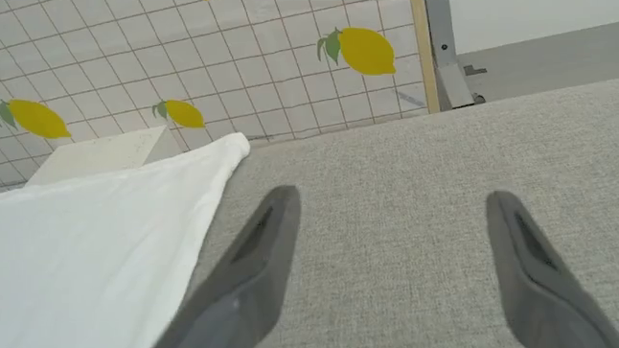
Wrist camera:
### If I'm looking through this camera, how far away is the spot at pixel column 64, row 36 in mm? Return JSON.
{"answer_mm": 789}

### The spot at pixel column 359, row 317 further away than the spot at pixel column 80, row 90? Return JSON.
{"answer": false}

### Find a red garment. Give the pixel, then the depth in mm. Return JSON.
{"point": null, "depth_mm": null}

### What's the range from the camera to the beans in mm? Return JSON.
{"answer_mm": null}

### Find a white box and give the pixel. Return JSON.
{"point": [98, 155]}

